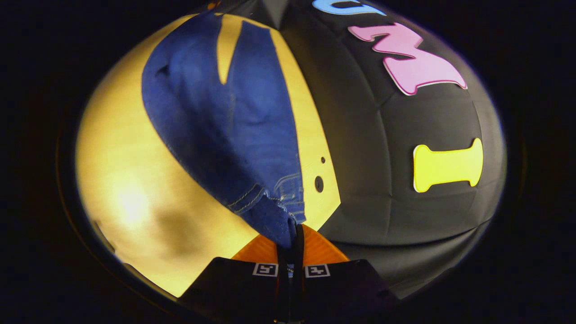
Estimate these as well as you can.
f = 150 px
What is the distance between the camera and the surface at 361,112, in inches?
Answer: roughly 14 inches
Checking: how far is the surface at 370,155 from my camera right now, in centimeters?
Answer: roughly 37 centimeters
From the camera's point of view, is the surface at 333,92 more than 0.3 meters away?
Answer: yep
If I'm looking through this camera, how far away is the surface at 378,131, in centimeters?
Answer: roughly 33 centimeters
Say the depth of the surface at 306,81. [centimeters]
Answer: roughly 41 centimeters
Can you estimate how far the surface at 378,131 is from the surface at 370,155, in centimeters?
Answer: roughly 8 centimeters
